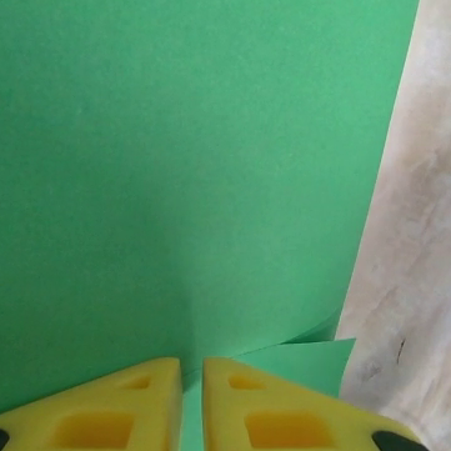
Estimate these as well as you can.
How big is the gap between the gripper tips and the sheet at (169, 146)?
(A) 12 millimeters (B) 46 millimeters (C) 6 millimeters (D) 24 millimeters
B
